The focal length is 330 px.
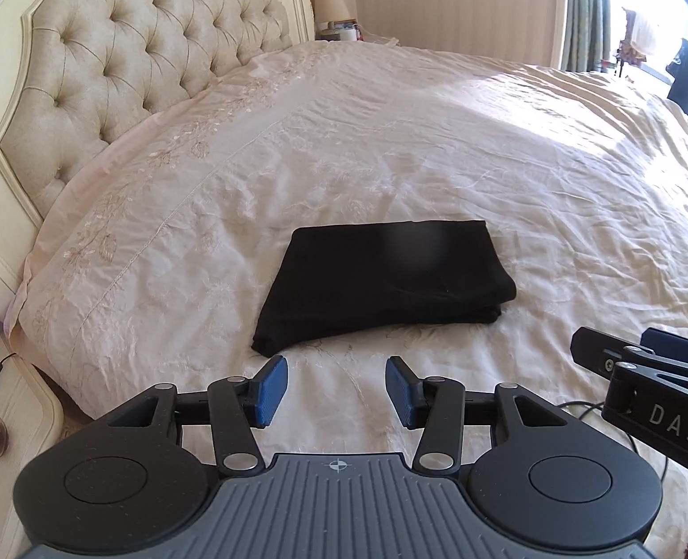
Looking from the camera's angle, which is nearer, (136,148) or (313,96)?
(136,148)

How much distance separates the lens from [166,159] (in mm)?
566

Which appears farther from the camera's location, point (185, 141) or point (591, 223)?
point (185, 141)

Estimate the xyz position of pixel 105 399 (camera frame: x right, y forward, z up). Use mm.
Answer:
(-307, 323, -153)

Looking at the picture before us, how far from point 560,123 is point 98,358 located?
122.7 cm

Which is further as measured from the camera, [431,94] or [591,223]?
[431,94]

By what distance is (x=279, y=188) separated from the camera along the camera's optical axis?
580 mm

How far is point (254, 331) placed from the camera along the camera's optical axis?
40.0 centimetres

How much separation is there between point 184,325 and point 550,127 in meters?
1.006

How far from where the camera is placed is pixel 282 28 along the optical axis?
3.880 feet

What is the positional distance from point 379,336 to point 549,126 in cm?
83.3

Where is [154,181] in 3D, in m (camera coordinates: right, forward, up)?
(-0.356, 0.531, 0.189)

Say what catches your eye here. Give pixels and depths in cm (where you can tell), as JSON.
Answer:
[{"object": "black cable", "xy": [595, 406]}, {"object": "cream bedspread", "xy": [429, 138], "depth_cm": 68.0}, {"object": "bedside table", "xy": [11, 400]}]

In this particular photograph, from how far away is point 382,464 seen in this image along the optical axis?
0.197 feet

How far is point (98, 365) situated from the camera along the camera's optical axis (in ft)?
1.115

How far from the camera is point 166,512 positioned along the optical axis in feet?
0.135

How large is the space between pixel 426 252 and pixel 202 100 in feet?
2.484

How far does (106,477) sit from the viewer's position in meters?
0.045
